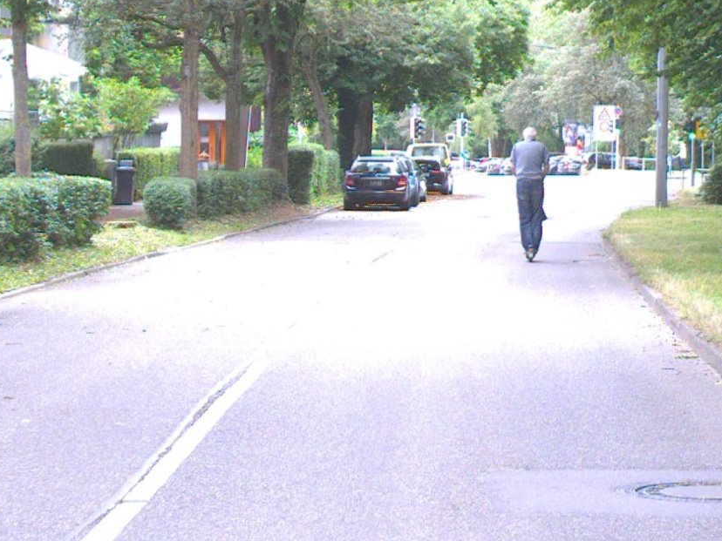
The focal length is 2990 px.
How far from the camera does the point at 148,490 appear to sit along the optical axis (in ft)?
44.6

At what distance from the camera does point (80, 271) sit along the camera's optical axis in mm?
35533

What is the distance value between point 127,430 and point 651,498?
4.12 meters

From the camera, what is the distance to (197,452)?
15.3 m

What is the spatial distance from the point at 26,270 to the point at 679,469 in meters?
19.3

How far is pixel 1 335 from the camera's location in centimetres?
2507

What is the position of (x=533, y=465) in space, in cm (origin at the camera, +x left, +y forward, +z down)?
(-84, 1464, 95)

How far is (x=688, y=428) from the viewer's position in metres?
16.9

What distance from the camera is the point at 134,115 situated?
79.2m

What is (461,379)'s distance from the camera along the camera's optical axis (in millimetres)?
20345

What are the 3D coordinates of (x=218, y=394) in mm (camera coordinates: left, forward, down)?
(906, 19063, 783)

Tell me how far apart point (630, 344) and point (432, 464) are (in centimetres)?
1011

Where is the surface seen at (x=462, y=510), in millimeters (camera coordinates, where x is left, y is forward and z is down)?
(-432, 12735, 1017)

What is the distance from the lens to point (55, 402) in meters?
18.4

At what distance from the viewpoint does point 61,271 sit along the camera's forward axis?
35.1 meters
